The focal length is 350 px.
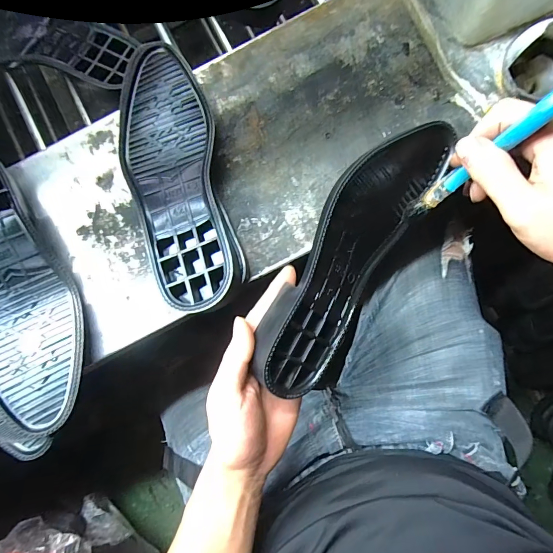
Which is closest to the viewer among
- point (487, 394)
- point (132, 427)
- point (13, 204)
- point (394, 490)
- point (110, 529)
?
point (394, 490)

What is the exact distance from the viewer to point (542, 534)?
281mm

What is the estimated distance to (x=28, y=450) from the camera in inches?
13.77

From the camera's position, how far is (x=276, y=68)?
14.69 inches

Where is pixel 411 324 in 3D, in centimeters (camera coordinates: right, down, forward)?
(18.2, 6.5, 47.0)

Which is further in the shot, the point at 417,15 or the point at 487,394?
the point at 487,394

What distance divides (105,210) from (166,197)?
3.44 inches

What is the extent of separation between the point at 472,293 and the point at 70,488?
105.3cm

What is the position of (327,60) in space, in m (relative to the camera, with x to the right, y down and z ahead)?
(0.054, -0.229, 0.370)

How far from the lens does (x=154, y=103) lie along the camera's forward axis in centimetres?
36.5

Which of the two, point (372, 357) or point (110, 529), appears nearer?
point (372, 357)

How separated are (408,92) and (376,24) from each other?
3.31 inches

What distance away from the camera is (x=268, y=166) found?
0.362 m

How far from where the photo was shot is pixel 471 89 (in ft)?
1.107

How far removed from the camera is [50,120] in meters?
0.621

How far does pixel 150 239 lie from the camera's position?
12.24 inches

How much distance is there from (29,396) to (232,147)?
1.013 ft

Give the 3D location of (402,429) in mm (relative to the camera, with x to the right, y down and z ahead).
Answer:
(144, 175, 400)

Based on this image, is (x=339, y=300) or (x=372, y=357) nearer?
(x=339, y=300)

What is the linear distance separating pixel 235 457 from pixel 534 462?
1157 millimetres

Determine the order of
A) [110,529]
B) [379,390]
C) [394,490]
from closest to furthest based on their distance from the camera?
[394,490] → [379,390] → [110,529]

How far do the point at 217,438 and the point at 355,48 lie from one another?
405 millimetres

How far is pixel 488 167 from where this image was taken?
242 millimetres
